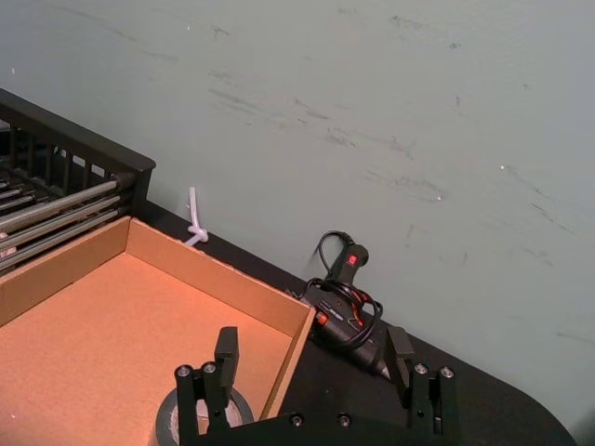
> Could you check if the spot at <422, 103> is closer to the camera than 0.5 m? Answer yes or no.
Yes
> Estimate the distance between the camera and the spot at <419, 130>. In metres, please.
0.355
> The spot at <317, 78> is how far from the camera? In metres, please.
0.366
> Depth to the spot at <244, 199>, please. In metres, please.
0.434
> How far does the spot at <373, 83> lie from the point of view of this shot? In metres, please.
0.353
> Where along the depth axis is the spot at <289, 40>, counting from the camera? In metres, please.
0.360
> how far apart the spot at <373, 83> and the spot at <265, 72>
In metres, please.
0.111
